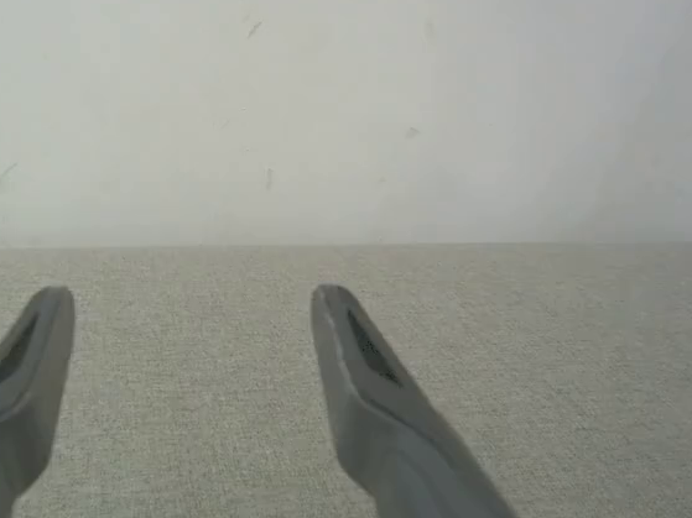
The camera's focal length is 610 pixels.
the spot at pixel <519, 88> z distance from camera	0.587 metres
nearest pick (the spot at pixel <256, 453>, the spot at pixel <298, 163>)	the spot at pixel <256, 453>
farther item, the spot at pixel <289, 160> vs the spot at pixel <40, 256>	the spot at pixel <289, 160>
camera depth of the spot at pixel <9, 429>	0.068 metres
